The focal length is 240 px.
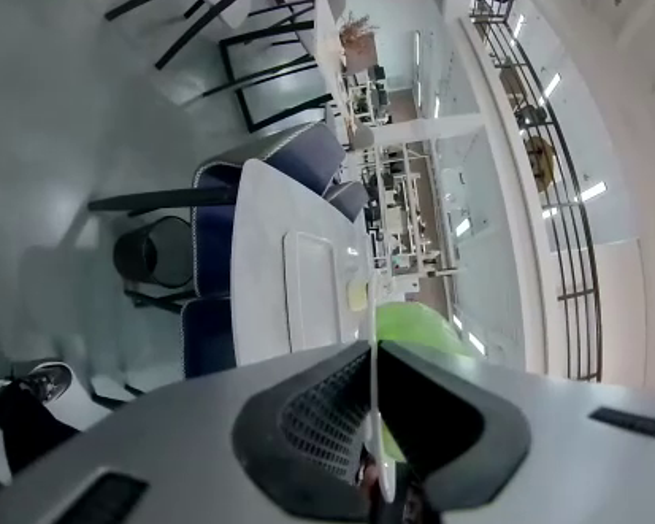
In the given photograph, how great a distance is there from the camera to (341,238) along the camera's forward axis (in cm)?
96.4

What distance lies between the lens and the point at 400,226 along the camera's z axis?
2942 mm

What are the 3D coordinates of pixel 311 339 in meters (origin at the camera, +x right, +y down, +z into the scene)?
(-0.041, 0.189, 0.592)

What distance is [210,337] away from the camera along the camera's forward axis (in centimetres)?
68.2

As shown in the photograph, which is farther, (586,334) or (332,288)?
(586,334)

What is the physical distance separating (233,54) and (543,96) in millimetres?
4339

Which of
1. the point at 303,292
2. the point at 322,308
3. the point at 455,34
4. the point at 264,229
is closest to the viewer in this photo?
the point at 264,229

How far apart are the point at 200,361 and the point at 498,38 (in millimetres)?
5956

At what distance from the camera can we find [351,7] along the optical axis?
3.214 meters

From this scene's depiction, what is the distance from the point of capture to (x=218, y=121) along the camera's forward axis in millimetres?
1275

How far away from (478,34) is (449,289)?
550.8 cm

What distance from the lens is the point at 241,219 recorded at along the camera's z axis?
0.403 m

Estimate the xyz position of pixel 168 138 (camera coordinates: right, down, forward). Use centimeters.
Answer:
(-77.3, -54.3, 97.4)

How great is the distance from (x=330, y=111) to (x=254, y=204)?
2.106 metres

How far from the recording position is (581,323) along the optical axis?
7.157 feet

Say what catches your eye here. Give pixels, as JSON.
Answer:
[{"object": "green vegetable", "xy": [422, 327]}]

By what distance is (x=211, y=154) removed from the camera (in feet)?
4.096

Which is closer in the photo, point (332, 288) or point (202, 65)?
point (332, 288)
